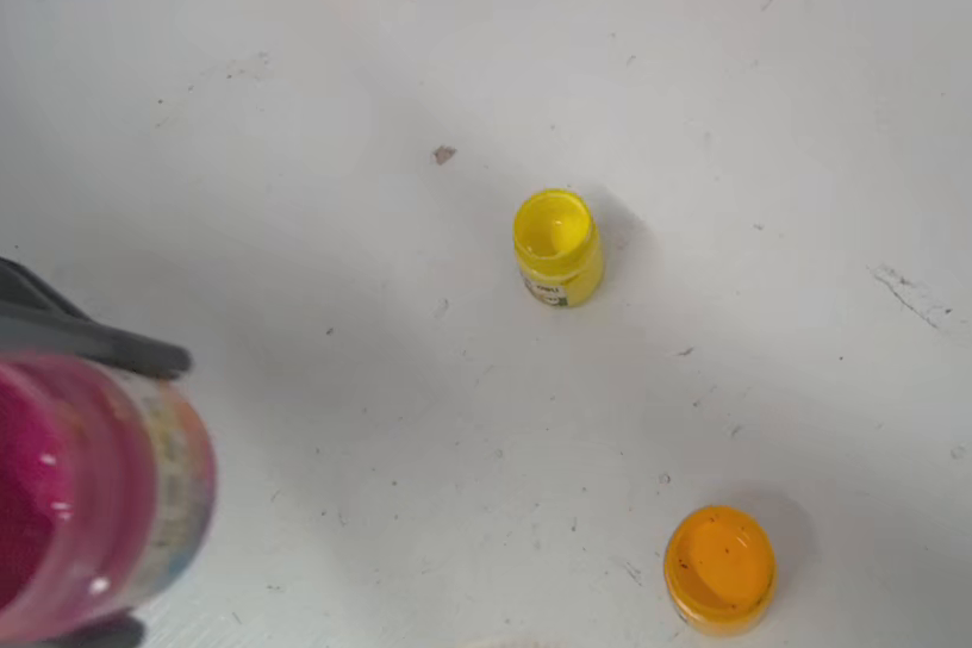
Which side of the frame, left or right, would you cut away to lose the open yellow paint jar located at <556, 245> while keeping the open orange paint jar located at <717, 567>? left
Which is horizontally closer to the image's left edge, the open orange paint jar located at <717, 567> or the open yellow paint jar located at <556, 245>? the open yellow paint jar
